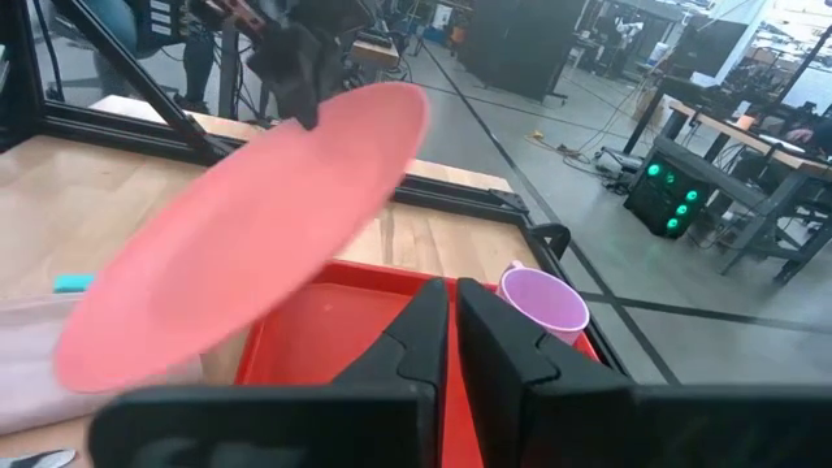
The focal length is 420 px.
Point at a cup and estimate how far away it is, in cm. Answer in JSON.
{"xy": [541, 297], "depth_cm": 42.1}
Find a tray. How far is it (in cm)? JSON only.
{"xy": [325, 325], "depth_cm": 41.6}
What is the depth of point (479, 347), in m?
0.09
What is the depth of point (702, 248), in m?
3.28
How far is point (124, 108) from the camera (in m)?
0.67
